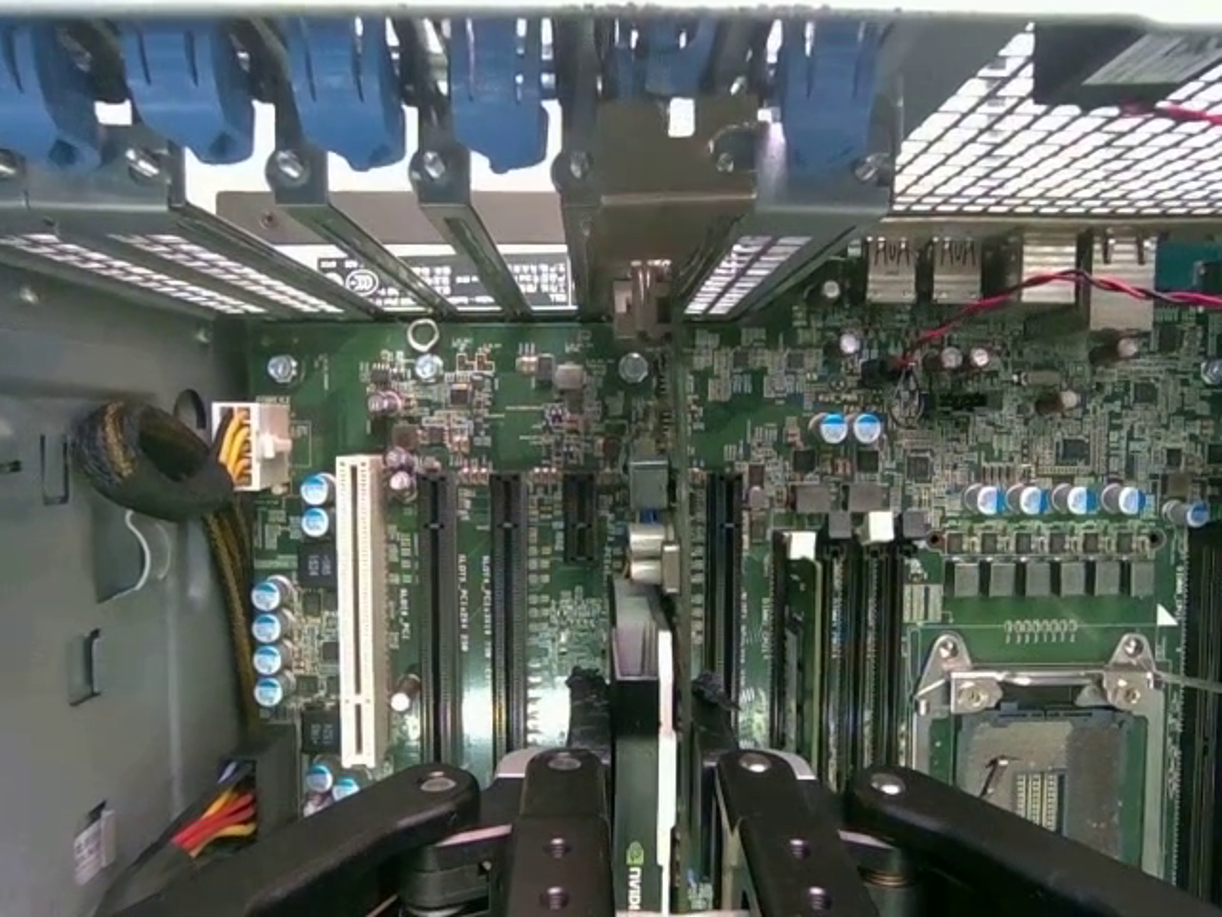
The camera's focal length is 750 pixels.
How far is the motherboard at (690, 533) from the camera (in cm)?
21.9
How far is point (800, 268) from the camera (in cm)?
14.8
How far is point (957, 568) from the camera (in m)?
0.218
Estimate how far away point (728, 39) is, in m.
0.094
